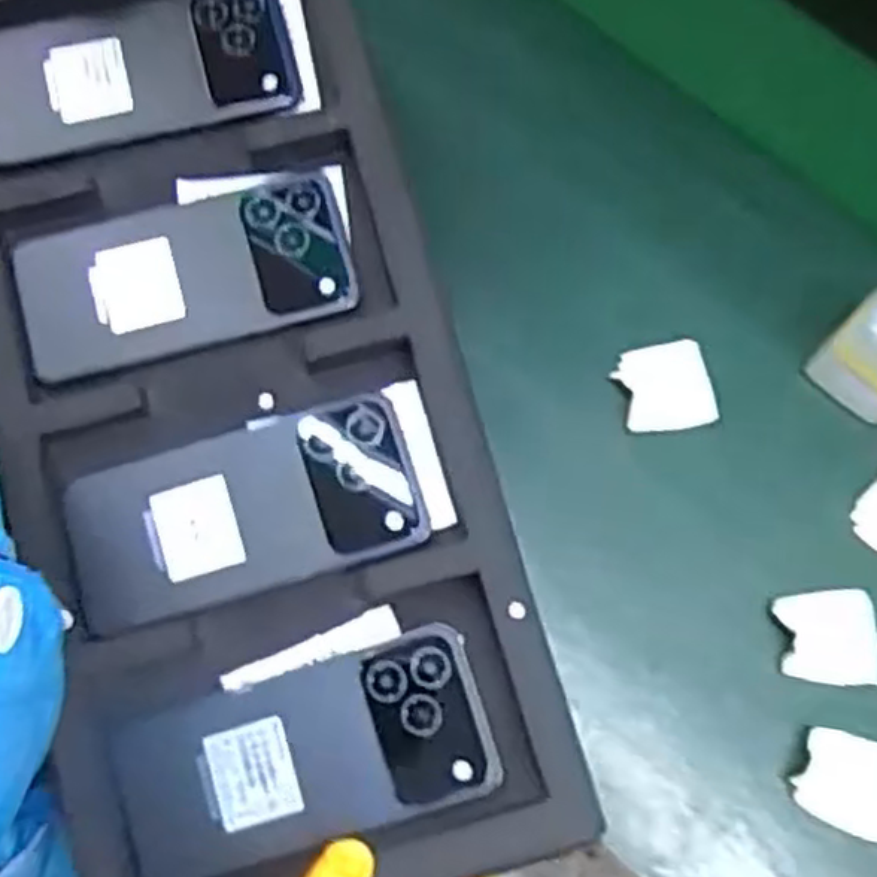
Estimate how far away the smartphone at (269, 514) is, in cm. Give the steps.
Opposite edges: (72, 560), (411, 463)
Physical span parallel to the image plane ≈ 16.6 cm
Apparent span = √((411 − 72)² + (560 − 463)²) = 353 px
Focal length ≈ 1040 px
Depth = focal length × physical span ÷ apparent span = 1040 × 16.6 ÷ 353 = 48.9 cm
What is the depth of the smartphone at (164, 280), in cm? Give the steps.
Opposite edges: (22, 317), (347, 236)
Physical span parallel to the image plane ≈ 16.7 cm
Apparent span = √((347 − 22)² + (317 − 236)²) = 335 px
Depth = focal length × physical span ÷ apparent span = 1040 × 16.7 ÷ 335 = 51.8 cm
